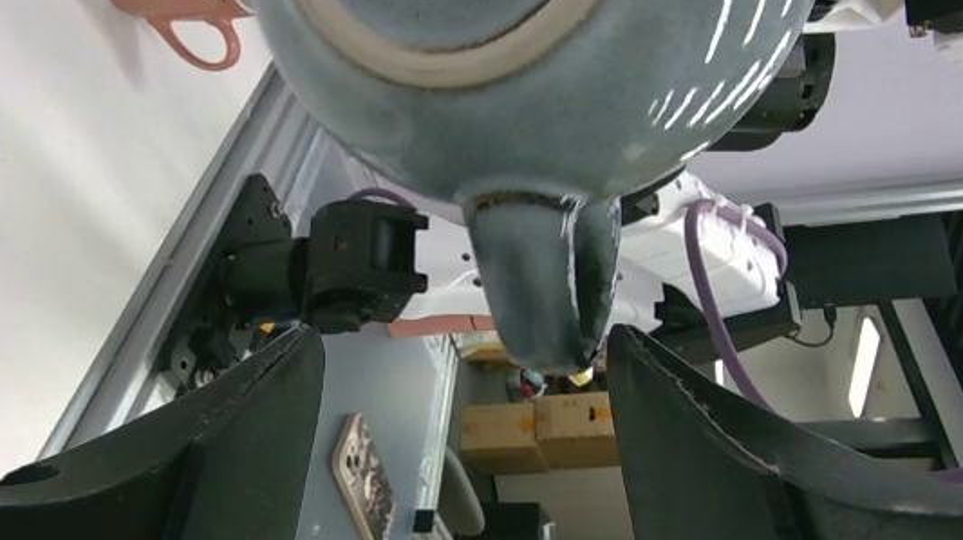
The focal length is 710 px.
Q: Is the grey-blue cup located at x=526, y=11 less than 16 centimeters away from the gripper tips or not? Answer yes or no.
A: yes
